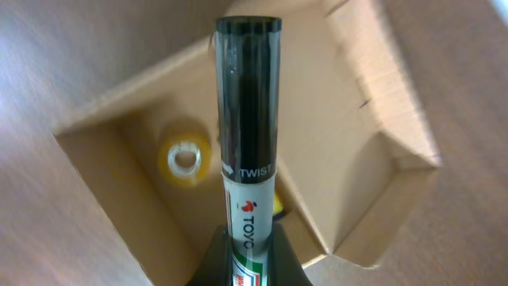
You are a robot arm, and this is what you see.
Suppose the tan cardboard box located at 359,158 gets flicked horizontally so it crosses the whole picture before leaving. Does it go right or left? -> left
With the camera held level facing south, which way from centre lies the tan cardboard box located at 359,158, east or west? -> west
